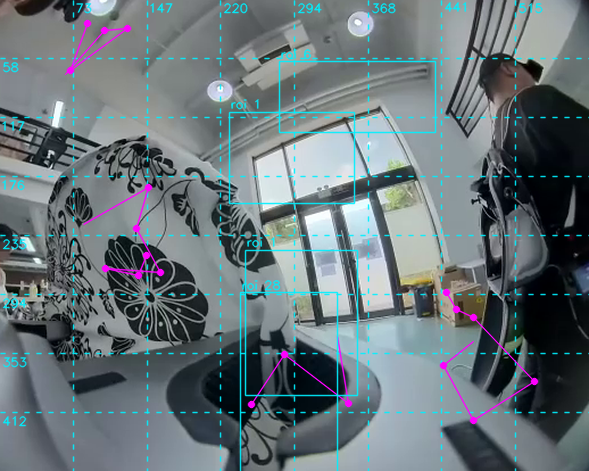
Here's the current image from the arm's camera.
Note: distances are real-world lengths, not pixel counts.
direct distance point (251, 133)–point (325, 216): 2.8 metres
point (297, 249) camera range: 3.7 metres
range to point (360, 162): 3.5 metres
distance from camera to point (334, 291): 3.2 metres
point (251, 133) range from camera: 3.9 metres
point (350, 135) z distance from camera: 3.6 metres
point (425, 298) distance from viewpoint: 2.4 metres
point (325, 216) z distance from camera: 3.5 metres
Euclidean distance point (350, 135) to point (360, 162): 0.8 metres
